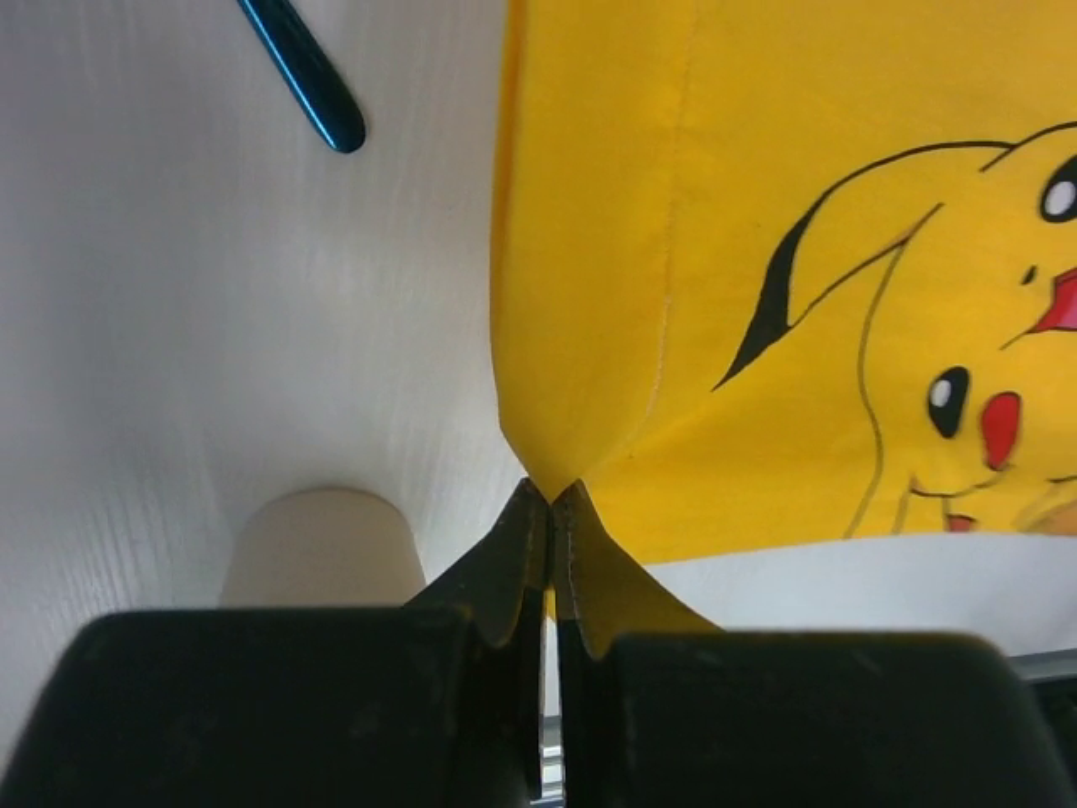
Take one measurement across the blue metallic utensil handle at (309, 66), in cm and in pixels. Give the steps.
Physical size ~ 1.1 cm
Edge pixels: (287, 81), (327, 56)
Size in the image = sqrt((327 - 287)**2 + (81 - 56)**2) = 47 px
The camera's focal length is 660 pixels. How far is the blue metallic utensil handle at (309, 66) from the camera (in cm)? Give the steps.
Depth = focal length * physical size / size in the image = 660 * 1.1 / 47 = 15.4 cm
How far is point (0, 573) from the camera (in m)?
0.21
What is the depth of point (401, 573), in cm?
20.0
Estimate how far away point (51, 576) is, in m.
0.21
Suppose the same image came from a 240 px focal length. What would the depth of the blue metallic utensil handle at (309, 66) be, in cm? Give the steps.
Depth = focal length * physical size / size in the image = 240 * 1.1 / 47 = 5.6 cm
